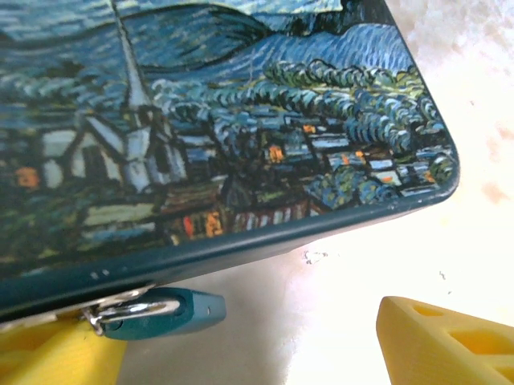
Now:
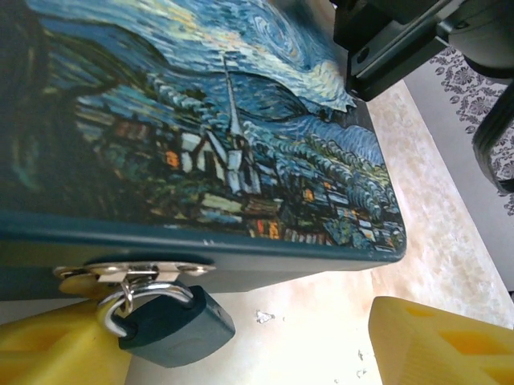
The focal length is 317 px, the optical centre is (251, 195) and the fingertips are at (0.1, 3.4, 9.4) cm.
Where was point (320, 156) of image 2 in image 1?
[296, 90]
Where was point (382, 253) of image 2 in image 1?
[415, 198]
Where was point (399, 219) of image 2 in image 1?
[445, 138]
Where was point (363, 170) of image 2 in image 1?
[375, 86]
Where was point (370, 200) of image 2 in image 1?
[390, 127]
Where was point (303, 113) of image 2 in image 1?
[262, 36]
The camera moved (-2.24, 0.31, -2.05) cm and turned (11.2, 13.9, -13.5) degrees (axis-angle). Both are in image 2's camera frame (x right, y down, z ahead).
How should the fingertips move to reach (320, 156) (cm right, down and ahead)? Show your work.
Same point in image 1: (296, 90)
Lens distortion: small
Without the rotation = (296, 90) rotated by (-11.2, -13.9, 13.5) degrees = (234, 160)
Shift in x = 234 − 320 = -86 px
Pixels from centre = 234 − 251 = -17 px
Depth = (focal length × move right − pixels from centre × move ahead) / shift = (317 × (-2.24) − (-17) × (-2.05)) / (-86) = (-710.08 − 34.85) / (-86) = -744.93 / (-86) = 8.7 cm
Right of the camera = (x − centre x) × depth / focal length = (320 − 251) × 8.7 / 317 = 1.9 cm
Down from the camera = (y − centre y) × depth / focal length = (156 − 195) × 8.7 / 317 = -1.1 cm
From the fingertips = (right, down, depth) − fingertips = (1.9, -1.1, 8.7) − (0.1, 3.4, 9.4) = (1.8, -4.5, -0.7) cm
Between the fingers? no
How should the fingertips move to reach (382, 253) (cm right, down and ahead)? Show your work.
Same point in image 1: (415, 198)
Lens distortion: small
Without the rotation = (415, 198) rotated by (-11.2, -13.9, 13.5) degrees = (319, 285)
Shift in x = 319 − 382 = -63 px
Pixels from centre = 319 − 251 = 68 px
Depth = (focal length × move right − pixels from centre × move ahead) / shift = (317 × (-2.24) − 68 × (-2.05)) / (-63) = (-710.08 − (-139.4)) / (-63) = -570.68 / (-63) = 9.1 cm
Right of the camera = (x − centre x) × depth / focal length = (382 − 251) × 9.1 / 317 = 3.8 cm
Down from the camera = (y − centre y) × depth / focal length = (253 − 195) × 9.1 / 317 = 1.7 cm
From the fingertips = (right, down, depth) − fingertips = (3.8, 1.7, 9.1) − (0.1, 3.4, 9.4) = (3.7, -1.7, -0.3) cm
Between the fingers? maybe
